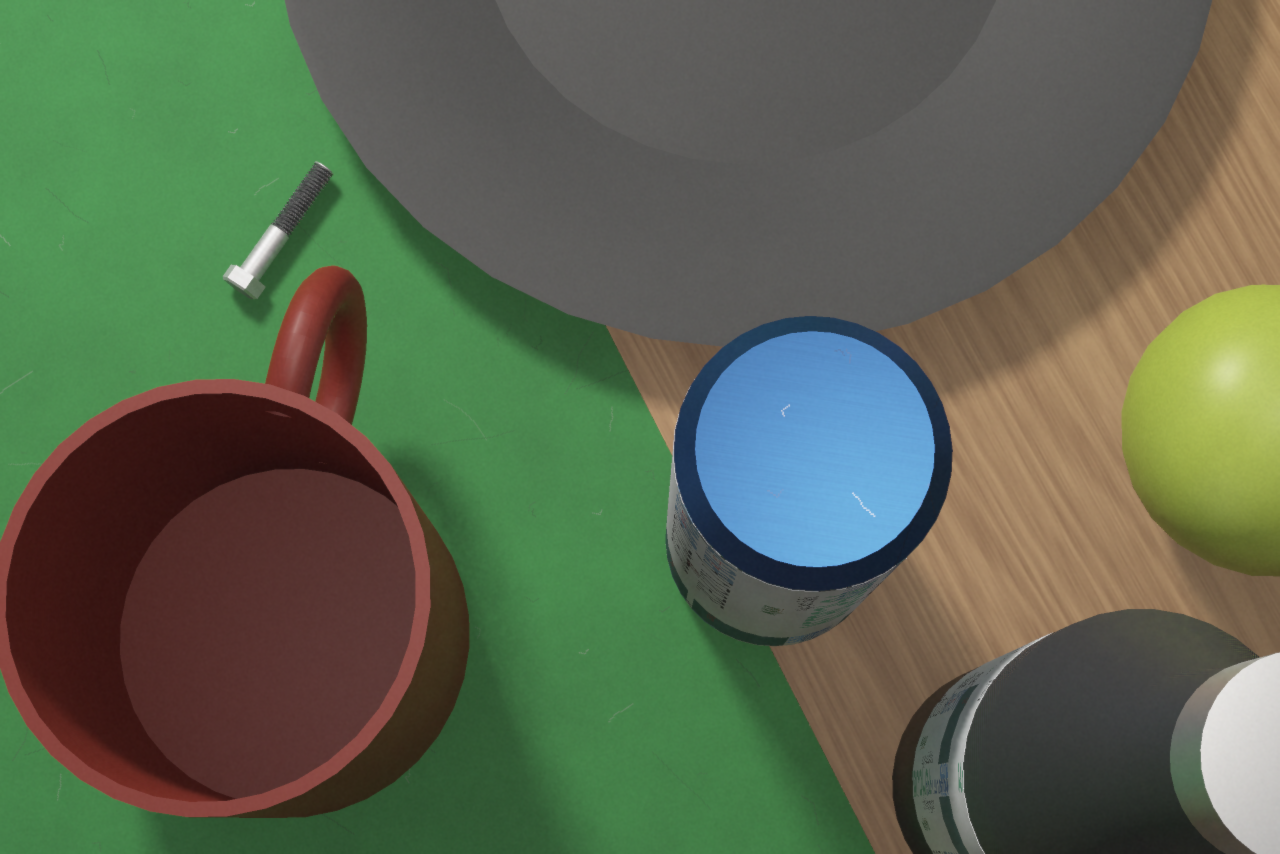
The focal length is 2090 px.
What's the camera depth reading for the can @ 802,477? In cm, please. -> about 39.2 cm
Quick one: depth of the bolt @ 277,234? In cm, please. -> about 53.3 cm
Checking: how far is pixel 1078,311 from my camera right now? In cm, please. -> about 53.6 cm
Estimate the camera's range to the mug @ 234,590. In cm, please. -> about 51.9 cm
What's the depth to pixel 465,264? In cm, please. -> about 53.9 cm
Looking at this photo, what's the depth of pixel 687,293? In cm, please. -> about 52.0 cm
Figure out whether pixel 285,425 or pixel 143,299 is nearer the camera. -> pixel 285,425
distance from camera to pixel 302,256? In cm, please. -> about 53.9 cm
